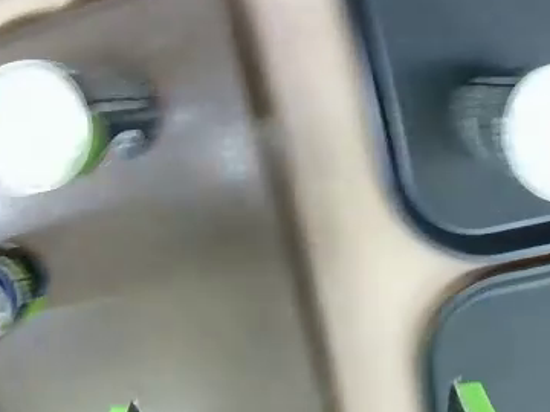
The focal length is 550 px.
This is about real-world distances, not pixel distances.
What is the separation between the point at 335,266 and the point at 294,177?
0.193 ft

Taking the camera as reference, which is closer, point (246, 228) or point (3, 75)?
point (3, 75)

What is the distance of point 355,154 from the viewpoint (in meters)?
0.31

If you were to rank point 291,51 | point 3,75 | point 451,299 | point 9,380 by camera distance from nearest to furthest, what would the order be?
point 3,75
point 291,51
point 451,299
point 9,380

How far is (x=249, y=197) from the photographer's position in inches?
12.53

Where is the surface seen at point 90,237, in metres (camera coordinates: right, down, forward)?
(-0.114, 0.019, 0.332)

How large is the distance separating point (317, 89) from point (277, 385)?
0.613ft

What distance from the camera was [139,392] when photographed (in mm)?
356

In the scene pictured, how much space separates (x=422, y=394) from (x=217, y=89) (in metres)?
0.23

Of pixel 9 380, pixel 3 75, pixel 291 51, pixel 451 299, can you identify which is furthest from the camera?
pixel 9 380

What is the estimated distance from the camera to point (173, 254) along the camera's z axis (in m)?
0.33

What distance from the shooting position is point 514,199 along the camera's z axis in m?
0.31

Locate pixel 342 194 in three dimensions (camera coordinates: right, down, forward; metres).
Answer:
(0.039, -0.007, 0.318)

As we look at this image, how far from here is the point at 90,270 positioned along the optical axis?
0.34 m

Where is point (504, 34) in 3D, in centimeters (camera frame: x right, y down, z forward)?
(12.9, -9.9, 28.6)

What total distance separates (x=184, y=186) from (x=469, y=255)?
0.569 ft

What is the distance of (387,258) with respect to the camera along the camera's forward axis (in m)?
0.32

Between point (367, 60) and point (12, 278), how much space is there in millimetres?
238

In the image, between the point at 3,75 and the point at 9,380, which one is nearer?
the point at 3,75

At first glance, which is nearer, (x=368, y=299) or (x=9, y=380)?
(x=368, y=299)

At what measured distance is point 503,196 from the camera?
1.010ft

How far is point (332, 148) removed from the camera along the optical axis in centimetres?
31.2

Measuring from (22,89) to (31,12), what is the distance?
13.9cm
